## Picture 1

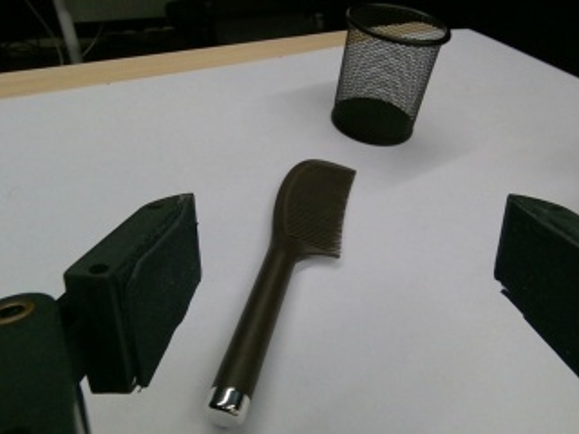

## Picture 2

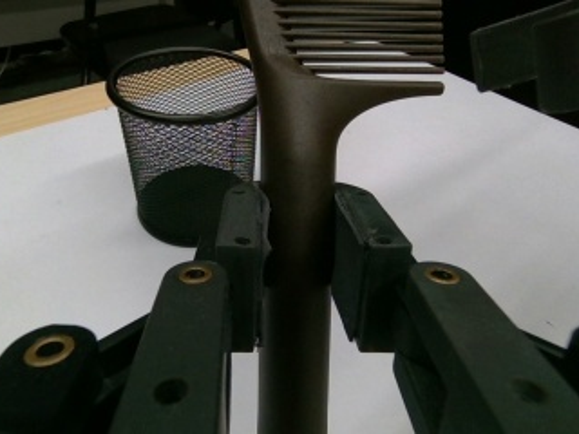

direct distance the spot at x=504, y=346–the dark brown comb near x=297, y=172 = 5.1 cm.
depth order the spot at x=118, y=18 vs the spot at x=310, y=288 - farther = The spot at x=118, y=18.
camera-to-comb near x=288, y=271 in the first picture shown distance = 23.4 cm.
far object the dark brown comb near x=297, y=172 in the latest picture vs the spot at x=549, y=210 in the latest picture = The spot at x=549, y=210 in the latest picture.
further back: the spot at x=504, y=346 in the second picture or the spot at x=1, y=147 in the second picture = The spot at x=1, y=147 in the second picture.
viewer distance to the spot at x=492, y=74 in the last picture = 15.6 cm.
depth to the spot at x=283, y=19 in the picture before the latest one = 120.8 cm.
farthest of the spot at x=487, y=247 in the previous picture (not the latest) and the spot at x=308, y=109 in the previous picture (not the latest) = The spot at x=308, y=109 in the previous picture (not the latest).
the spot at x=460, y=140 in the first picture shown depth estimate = 38.6 cm.
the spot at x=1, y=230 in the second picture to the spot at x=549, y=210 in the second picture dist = 41.1 cm.
